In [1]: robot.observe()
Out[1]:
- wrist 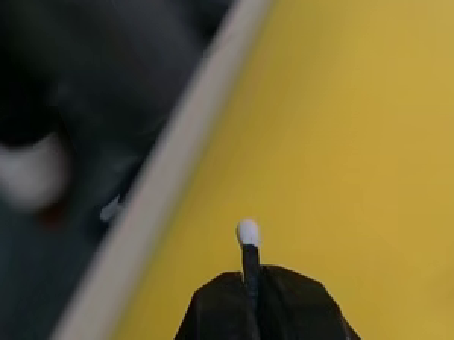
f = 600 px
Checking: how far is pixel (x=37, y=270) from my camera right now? 849 mm, roughly.
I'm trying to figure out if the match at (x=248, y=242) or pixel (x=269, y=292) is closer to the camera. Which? The nearer one is pixel (x=269, y=292).
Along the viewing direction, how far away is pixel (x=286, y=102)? It's 150 mm away.
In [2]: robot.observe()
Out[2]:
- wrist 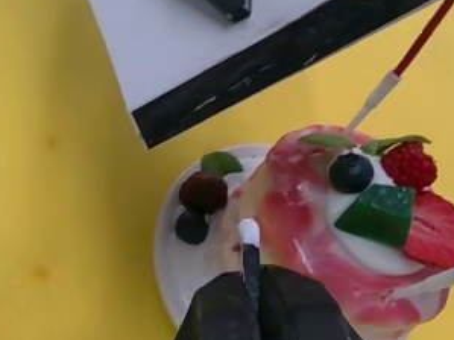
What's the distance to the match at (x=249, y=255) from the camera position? Depth: 105 mm.
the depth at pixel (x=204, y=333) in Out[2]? Roughly 73 mm.
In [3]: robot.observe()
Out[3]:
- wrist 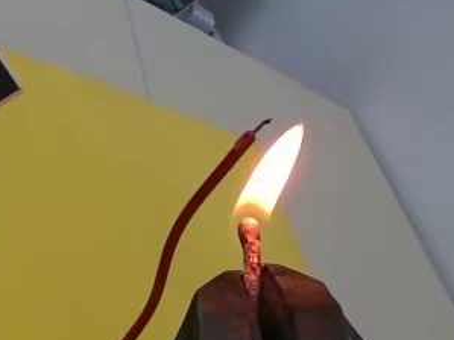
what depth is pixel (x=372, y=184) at It's roughly 756 mm from the lens.
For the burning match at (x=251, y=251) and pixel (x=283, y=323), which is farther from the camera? Probably the burning match at (x=251, y=251).
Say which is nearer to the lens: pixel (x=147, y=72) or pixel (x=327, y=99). The nearer one is pixel (x=147, y=72).
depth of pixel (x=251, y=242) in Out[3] Pixel (x=251, y=242) in Out[3] sits about 106 mm away.
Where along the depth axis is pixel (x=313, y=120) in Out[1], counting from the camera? It's about 149 mm away.
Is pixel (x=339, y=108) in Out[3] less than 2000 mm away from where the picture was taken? yes
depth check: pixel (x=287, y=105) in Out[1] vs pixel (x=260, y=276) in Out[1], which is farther The farther one is pixel (x=287, y=105) in Out[1].
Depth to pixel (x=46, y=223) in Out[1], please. It's 875 mm away.
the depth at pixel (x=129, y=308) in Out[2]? Estimated at 236 mm.
